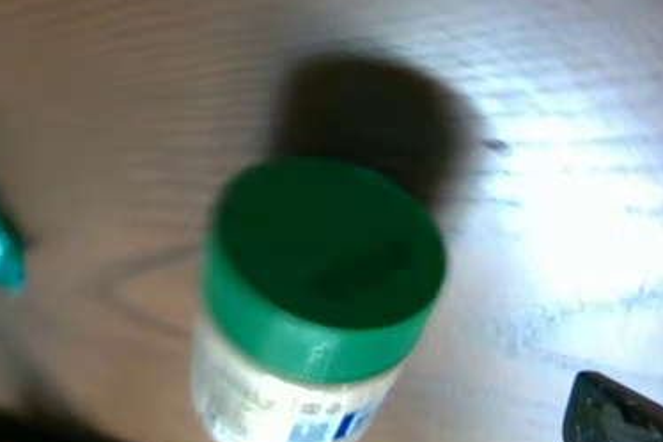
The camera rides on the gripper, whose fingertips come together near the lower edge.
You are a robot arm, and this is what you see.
Compute the left/right, up/down and forward/back components of the move to the jar seen at 327,254, in the hand frame. (Unit: inches)
right 0.6 / up 0.2 / forward 2.1
